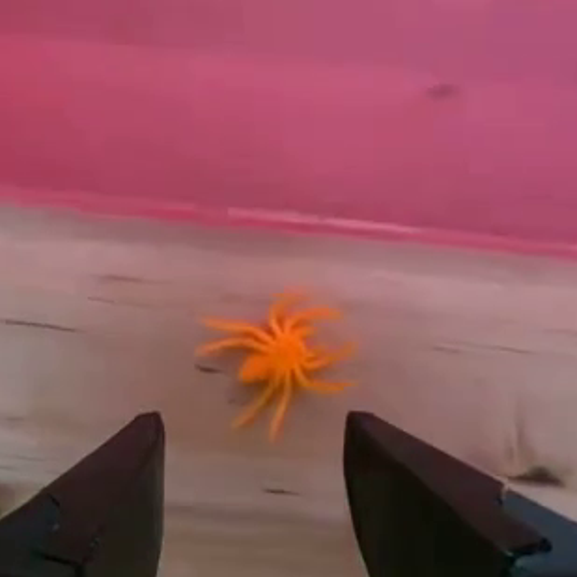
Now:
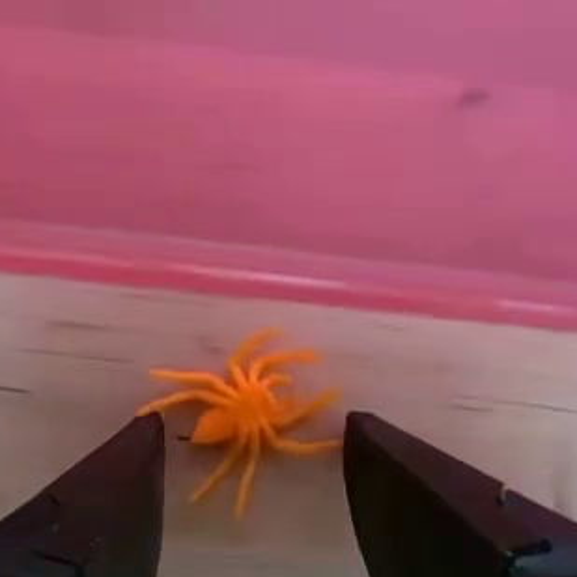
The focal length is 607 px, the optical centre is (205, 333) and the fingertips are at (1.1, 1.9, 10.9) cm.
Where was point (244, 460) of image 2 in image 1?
[278, 396]
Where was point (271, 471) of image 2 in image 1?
[300, 405]
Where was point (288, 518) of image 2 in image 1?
[315, 443]
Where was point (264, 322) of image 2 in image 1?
[293, 278]
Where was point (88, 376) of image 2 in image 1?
[151, 322]
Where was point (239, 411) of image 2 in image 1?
[275, 356]
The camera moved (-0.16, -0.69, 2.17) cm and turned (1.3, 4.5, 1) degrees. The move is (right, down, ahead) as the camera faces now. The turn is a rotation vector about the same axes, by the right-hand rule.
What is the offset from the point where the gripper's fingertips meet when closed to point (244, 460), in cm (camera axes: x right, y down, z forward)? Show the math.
Same point in image 1: (278, 396)
Lens distortion: small
Without the rotation = (278, 396) rotated by (-1.3, -4.5, -1) degrees = (231, 409)
Disparity in y = 409 − 460 = -51 px
Pixels from centre = 409 − 333 = 76 px
Depth = (focal length × move down − pixels from centre × move ahead) / disparity = (607 × (-0.69) − 76 × 2.17) / (-51) = (-418.83 − 164.92) / (-51) = -583.75 / (-51) = 11.4 cm
Right of the camera = (x − centre x) × depth / focal length = (244 − 205) × 11.4 / 607 = 0.7 cm
Down from the camera = (y − centre y) × depth / focal length = (460 − 333) × 11.4 / 607 = 2.4 cm
From the fingertips = (right, down, depth) − fingertips = (0.7, 2.4, 11.4) − (1.1, 1.9, 10.9) = (-0.4, 0.5, 0.5) cm
Would the fingertips close on that exact spot? yes
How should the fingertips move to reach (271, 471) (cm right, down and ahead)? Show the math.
Same point in image 1: (300, 405)
Lens distortion: small
Without the rotation = (300, 405) rotated by (-1.3, -4.5, -1) degrees = (253, 417)
Disparity in y = 417 − 471 = -54 px
Pixels from centre = 417 − 333 = 84 px
Depth = (focal length × move down − pixels from centre × move ahead) / disparity = (607 × (-0.69) − 84 × 2.17) / (-54) = (-418.83 − 182.28) / (-54) = -601.11 / (-54) = 11.1 cm
Right of the camera = (x − centre x) × depth / focal length = (271 − 205) × 11.1 / 607 = 1.2 cm
Down from the camera = (y − centre y) × depth / focal length = (471 − 333) × 11.1 / 607 = 2.5 cm
From the fingertips = (right, down, depth) − fingertips = (1.2, 2.5, 11.1) − (1.1, 1.9, 10.9) = (0.1, 0.6, 0.2) cm
Would the fingertips close on that exact spot? yes
